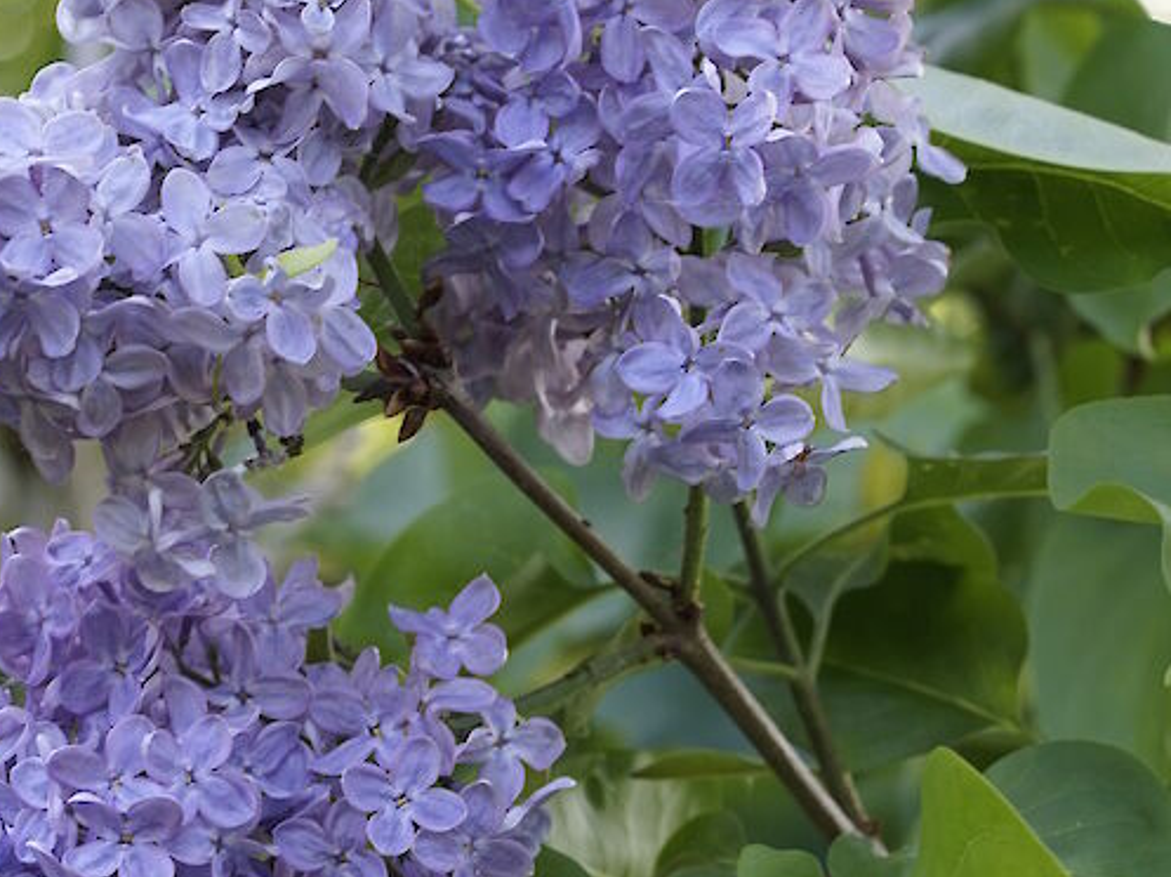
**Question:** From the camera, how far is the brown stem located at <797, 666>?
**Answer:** Maybe 27.4 inches.

